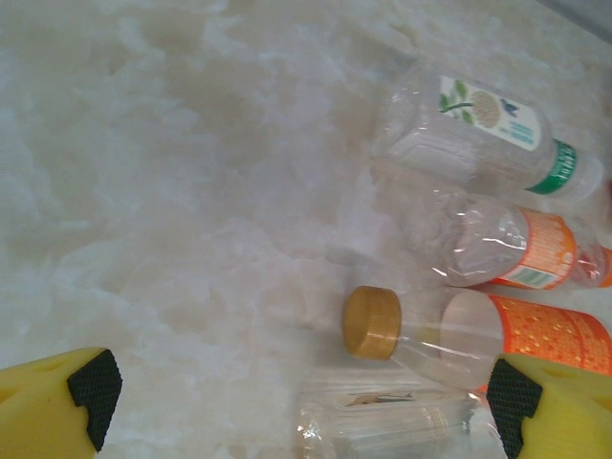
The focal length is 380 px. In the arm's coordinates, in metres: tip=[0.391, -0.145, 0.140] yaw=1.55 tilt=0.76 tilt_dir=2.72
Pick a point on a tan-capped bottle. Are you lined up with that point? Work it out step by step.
Tan-capped bottle: at (449, 338)
Spot straight below the gripper: (221, 343)
Offset right in the image ≈ 0.139 m
Offset up in the image ≈ 0.002 m
Image right, in the arm's axes = (cos(yaw), sin(yaw)) = (cos(1.55), sin(1.55)) = (0.021, 1.000)
Image up, in the arm's axes = (-sin(yaw), cos(yaw)) = (-1.000, 0.021)
Move = offset right × image right + offset up × image up = 0.139 × (0.021, 1.000) + 0.002 × (-1.000, 0.021) = (0.001, 0.139) m
Target = tip + move = (0.391, -0.145) + (0.001, 0.139) = (0.392, -0.006) m
Length of the move = √(0.001² + 0.139²) = 0.139 m
Lined up (within 0.02 m)? 0.139 ≥ 0.02, so no
